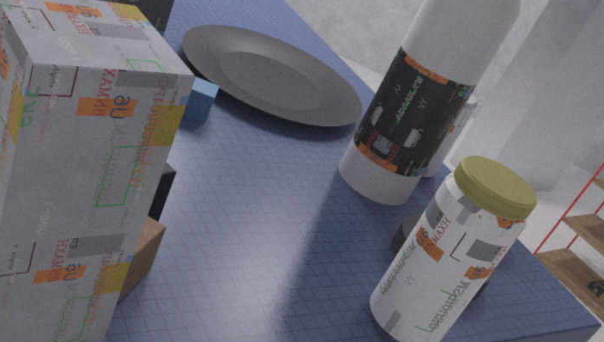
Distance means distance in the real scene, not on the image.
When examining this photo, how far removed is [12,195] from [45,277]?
61mm

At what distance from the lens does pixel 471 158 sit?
47.6 cm

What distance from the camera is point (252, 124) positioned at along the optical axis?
725 millimetres

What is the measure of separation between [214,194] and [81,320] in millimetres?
240

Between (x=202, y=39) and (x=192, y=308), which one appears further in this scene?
(x=202, y=39)

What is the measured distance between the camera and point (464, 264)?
1.522 feet

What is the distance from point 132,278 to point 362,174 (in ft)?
1.04

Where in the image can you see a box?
(54, 177)

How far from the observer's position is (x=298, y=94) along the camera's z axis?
2.754ft

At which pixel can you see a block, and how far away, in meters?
(201, 100), 0.669 meters

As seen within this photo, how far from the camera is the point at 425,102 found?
2.073 feet

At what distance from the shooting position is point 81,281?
33.3 centimetres

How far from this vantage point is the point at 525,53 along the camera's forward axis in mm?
2492

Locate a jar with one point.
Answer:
(451,251)

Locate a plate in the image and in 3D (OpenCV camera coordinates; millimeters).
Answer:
(272,75), at (-40, -129, 856)

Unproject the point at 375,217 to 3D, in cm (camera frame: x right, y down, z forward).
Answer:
(7.6, 4.9, 66.3)

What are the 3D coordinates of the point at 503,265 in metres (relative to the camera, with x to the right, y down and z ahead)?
(0.217, 0.102, 0.688)

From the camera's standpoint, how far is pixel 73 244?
1.025 feet

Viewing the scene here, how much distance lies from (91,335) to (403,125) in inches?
15.26

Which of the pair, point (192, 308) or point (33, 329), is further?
point (192, 308)
